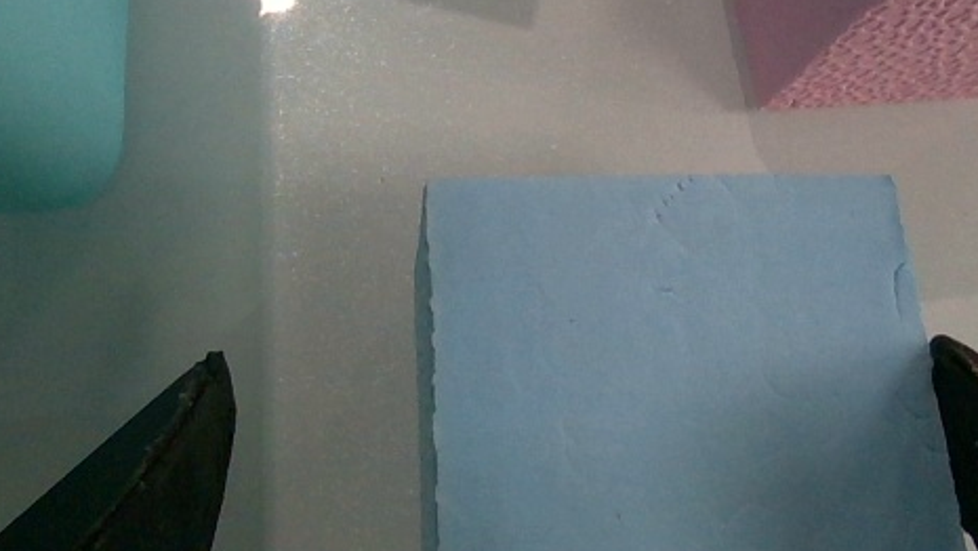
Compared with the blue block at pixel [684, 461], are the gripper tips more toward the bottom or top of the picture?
Top.
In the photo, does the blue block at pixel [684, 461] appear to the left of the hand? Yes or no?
No.
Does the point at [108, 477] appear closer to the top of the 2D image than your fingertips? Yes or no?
No.
